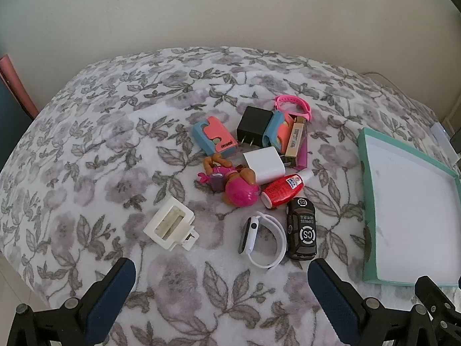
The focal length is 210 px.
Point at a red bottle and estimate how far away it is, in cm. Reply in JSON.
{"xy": [282, 190], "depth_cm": 23.0}
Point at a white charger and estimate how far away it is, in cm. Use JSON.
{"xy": [264, 165], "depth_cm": 23.9}
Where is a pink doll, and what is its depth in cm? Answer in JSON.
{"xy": [237, 187], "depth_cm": 21.9}
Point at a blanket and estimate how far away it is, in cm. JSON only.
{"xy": [88, 139], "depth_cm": 33.3}
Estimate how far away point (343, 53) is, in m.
0.38
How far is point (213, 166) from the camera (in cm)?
25.8
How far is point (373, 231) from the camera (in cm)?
18.8
